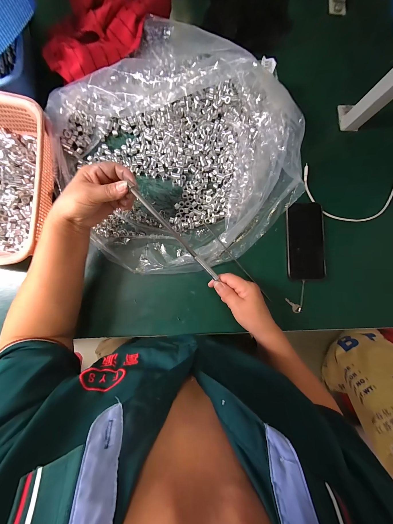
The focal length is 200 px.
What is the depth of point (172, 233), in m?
0.330
